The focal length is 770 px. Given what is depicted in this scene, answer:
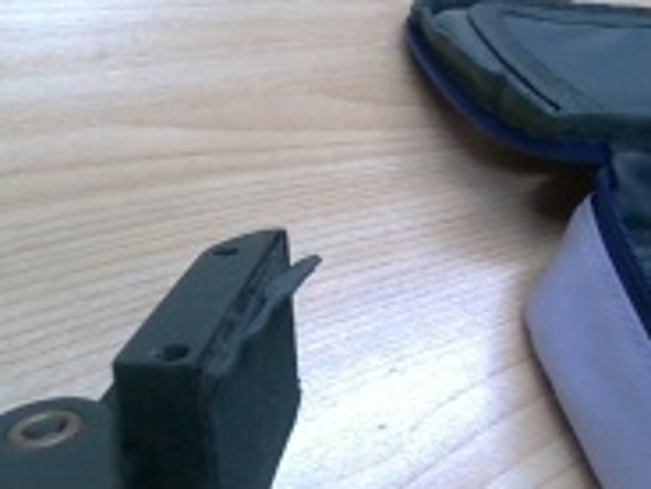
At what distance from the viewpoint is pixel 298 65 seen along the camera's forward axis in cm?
25.0

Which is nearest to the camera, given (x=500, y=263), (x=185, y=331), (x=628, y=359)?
(x=185, y=331)

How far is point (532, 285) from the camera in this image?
22.0 centimetres

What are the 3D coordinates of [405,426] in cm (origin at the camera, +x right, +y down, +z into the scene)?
(2.0, 4.4, 18.3)

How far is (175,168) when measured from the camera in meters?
0.215

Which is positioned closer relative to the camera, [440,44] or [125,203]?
[125,203]

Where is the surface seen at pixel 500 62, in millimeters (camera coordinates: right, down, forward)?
(54, -56, 235)

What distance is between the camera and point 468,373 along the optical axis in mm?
197

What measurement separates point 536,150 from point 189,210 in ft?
0.316

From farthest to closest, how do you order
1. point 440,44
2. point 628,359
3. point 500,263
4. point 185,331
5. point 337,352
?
point 440,44
point 500,263
point 337,352
point 628,359
point 185,331

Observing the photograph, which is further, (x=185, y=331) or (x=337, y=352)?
(x=337, y=352)

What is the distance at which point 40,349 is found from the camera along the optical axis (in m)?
0.176

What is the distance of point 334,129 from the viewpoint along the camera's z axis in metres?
0.238

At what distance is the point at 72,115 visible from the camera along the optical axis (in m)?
0.218

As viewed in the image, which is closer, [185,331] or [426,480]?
[185,331]

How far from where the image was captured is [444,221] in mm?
226

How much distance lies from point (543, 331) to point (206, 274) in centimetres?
12.5

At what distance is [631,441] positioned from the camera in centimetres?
16.9

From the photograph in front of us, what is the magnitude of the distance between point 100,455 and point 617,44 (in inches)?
9.54

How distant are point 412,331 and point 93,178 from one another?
89mm

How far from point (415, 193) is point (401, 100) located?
3.9 cm

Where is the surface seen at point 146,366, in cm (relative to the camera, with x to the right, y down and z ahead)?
(-1.7, 1.2, 7.9)
